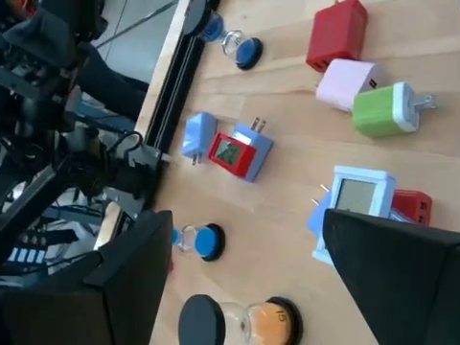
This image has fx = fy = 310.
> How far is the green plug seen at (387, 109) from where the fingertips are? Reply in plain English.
6.8in.
